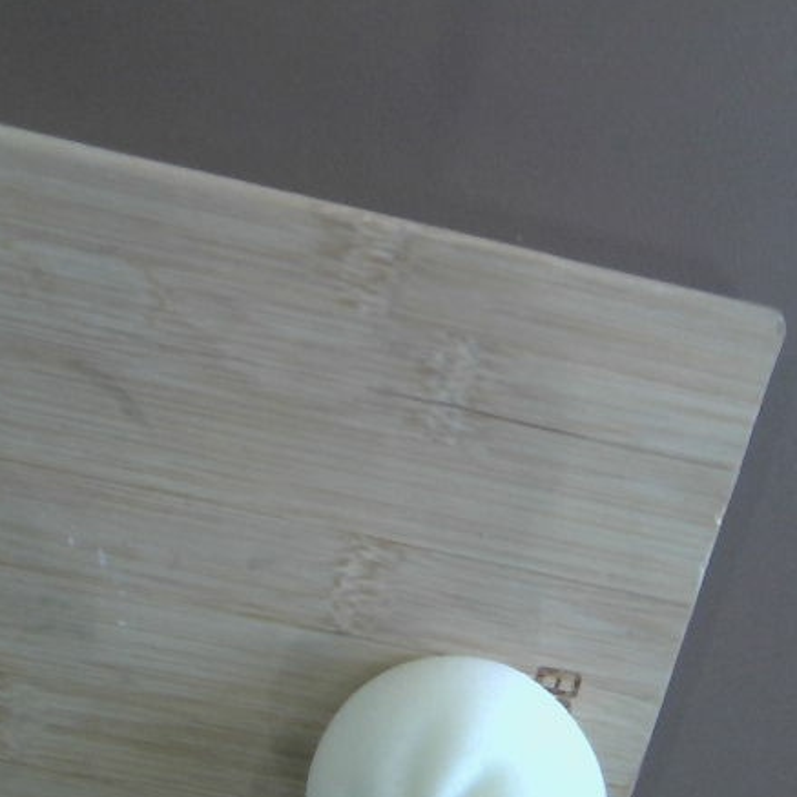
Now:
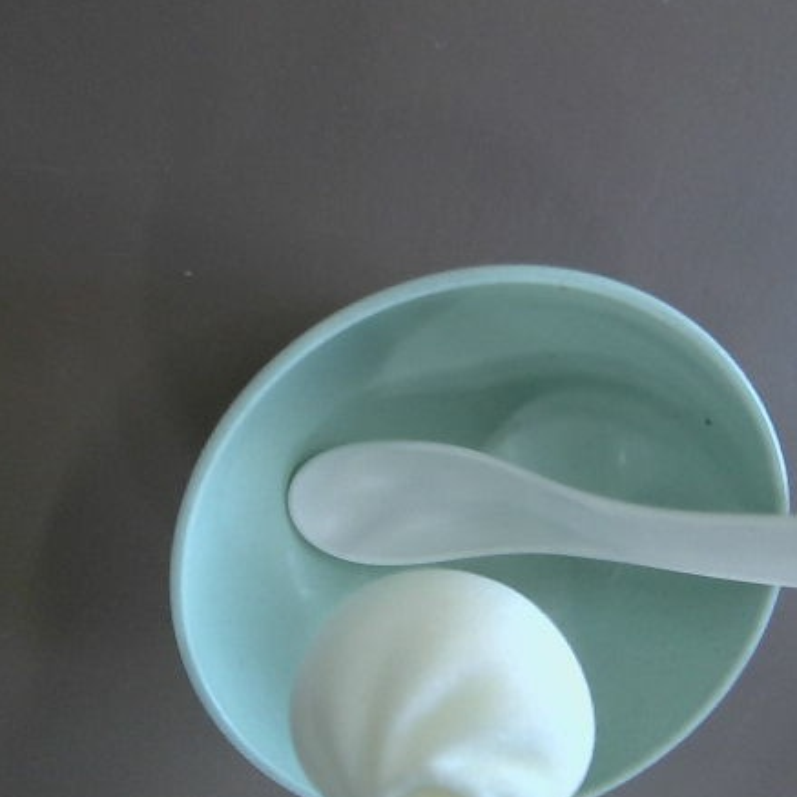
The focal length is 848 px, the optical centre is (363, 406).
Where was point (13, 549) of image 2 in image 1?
out of view
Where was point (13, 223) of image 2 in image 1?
out of view
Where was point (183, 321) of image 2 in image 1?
out of view
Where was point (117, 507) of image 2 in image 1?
out of view
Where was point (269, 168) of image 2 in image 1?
out of view
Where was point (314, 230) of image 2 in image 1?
out of view
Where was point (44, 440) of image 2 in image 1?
out of view
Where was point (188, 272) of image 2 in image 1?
out of view
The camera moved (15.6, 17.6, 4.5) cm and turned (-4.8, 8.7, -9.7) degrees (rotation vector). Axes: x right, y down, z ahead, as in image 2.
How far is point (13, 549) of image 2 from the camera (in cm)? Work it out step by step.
Same point in image 1: out of view, so can't triangulate
Depth by eye: about 22.3 cm
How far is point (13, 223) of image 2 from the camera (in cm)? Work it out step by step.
Same point in image 1: out of view, so can't triangulate
Depth by eye: about 20.0 cm
